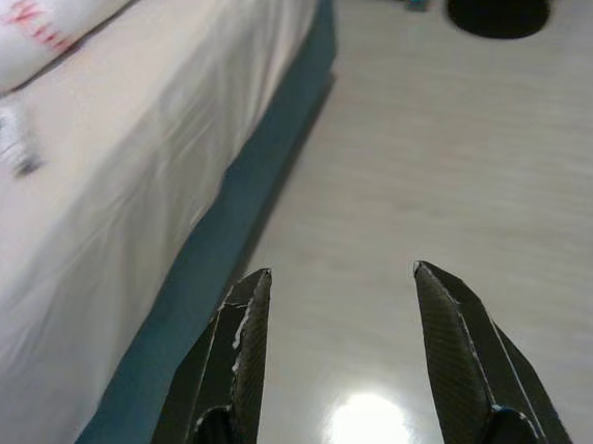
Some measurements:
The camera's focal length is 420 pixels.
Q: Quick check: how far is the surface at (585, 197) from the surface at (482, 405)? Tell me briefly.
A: roughly 1030 mm
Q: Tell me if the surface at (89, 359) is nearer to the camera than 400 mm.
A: no
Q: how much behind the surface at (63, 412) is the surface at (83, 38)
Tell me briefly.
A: About 180 mm further away.
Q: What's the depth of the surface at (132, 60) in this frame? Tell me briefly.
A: That's 596 mm.
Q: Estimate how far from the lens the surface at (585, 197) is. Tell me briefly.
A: The depth is 903 mm.
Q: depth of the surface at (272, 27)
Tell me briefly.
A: Close to 720 mm.
